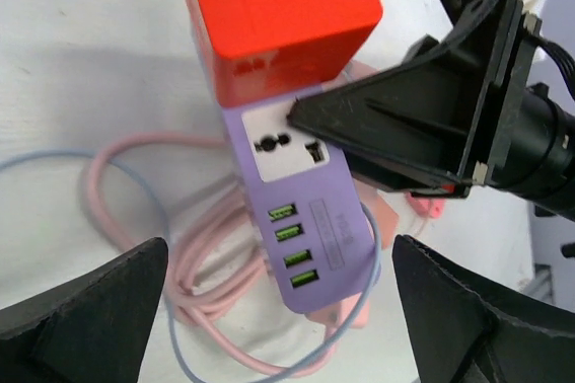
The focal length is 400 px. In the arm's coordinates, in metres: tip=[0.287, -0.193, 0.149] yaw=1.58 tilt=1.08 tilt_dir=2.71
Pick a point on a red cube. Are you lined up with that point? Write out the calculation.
Red cube: pixel (277, 0)
Going straight down, the gripper lands at: (152, 226)
Offset right in the image ≈ -0.021 m, ignoring height (the point only appears right of the landing spot because of the viewpoint)
Offset up in the image ≈ 0.076 m
Image right, in the arm's axes = (cos(yaw), sin(yaw)) = (cos(1.58), sin(1.58)) = (-0.009, 1.000)
Image up, in the arm's axes = (-sin(yaw), cos(yaw)) = (-1.000, -0.009)
Move = offset right × image right + offset up × image up = -0.021 × (-0.009, 1.000) + 0.076 × (-1.000, -0.009) = (-0.076, -0.022) m
Target = tip + move = (0.287, -0.193) + (-0.076, -0.022) = (0.211, -0.215) m
Length of the move = √((-0.076)² + (-0.022)²) = 0.079 m
Lined up (within 0.02 m)? 0.079 ≥ 0.02, so no
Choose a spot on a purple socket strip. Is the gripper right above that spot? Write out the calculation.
Purple socket strip: pixel (301, 214)
Going straight down, the gripper lands at: (152, 226)
Offset right in the image ≈ 0.025 m
Offset up in the image ≈ 0.010 m
Image right, in the arm's axes = (cos(yaw), sin(yaw)) = (cos(1.58), sin(1.58)) = (-0.009, 1.000)
Image up, in the arm's axes = (-sin(yaw), cos(yaw)) = (-1.000, -0.009)
Move = offset right × image right + offset up × image up = 0.025 × (-0.009, 1.000) + 0.010 × (-1.000, -0.009) = (-0.010, 0.025) m
Target = tip + move = (0.287, -0.193) + (-0.010, 0.025) = (0.277, -0.168) m
Length of the move = √((-0.010)² + 0.025²) = 0.027 m
Lined up (within 0.02 m)? 0.027 ≥ 0.02, so no
